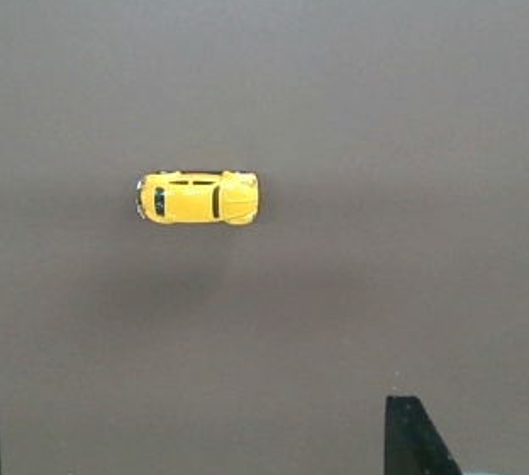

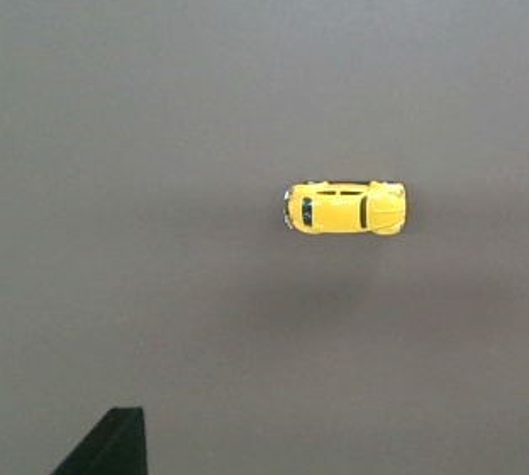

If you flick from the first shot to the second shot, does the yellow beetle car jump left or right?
right
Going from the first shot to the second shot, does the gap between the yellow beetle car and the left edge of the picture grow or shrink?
grow
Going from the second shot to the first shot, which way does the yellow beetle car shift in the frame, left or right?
left
